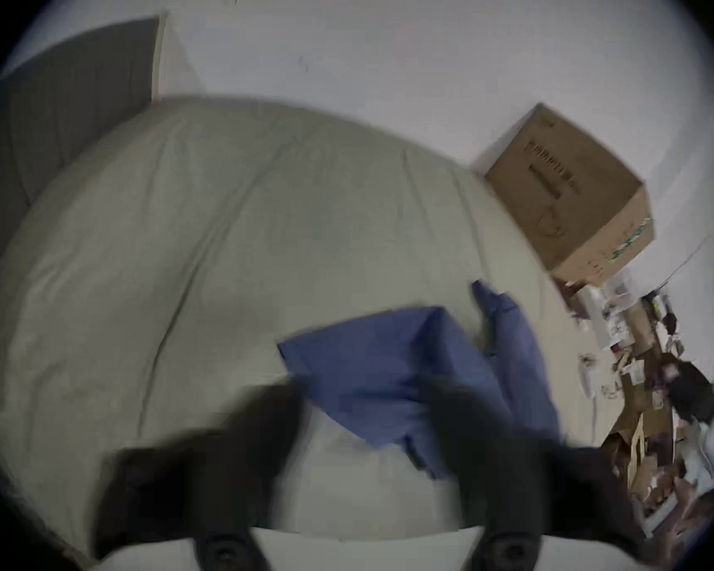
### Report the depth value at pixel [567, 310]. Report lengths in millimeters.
I'd estimate 558 mm.

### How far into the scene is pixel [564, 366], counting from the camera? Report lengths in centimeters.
The depth is 39.9 cm.

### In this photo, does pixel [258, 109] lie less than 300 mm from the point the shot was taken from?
no

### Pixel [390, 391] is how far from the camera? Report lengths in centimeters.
I'd estimate 22.5 cm.

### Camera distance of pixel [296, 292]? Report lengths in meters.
About 0.266 m from the camera.

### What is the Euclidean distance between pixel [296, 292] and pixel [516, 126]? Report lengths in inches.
Just about 45.4 in.

